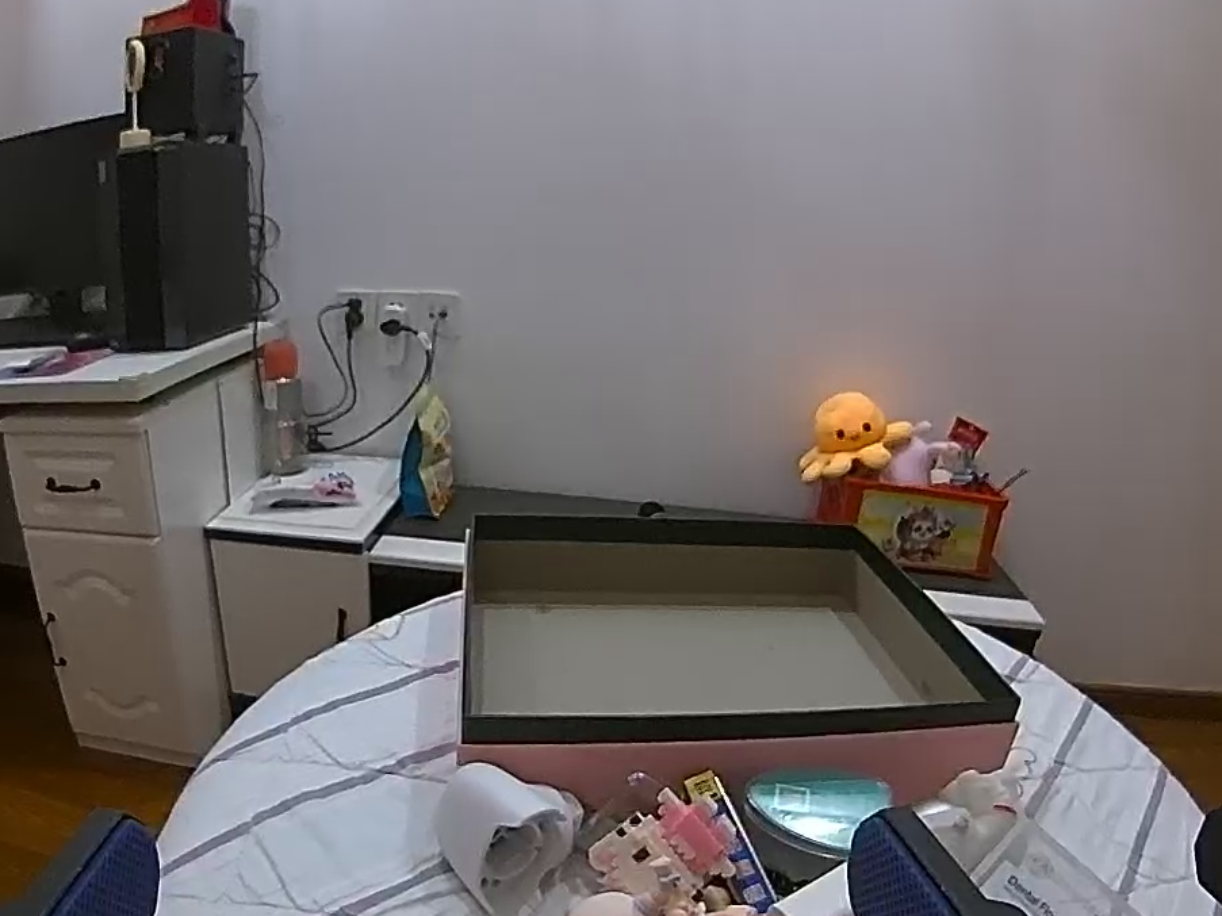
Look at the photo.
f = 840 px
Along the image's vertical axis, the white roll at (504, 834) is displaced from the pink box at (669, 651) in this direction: down.
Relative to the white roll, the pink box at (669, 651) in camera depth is farther.
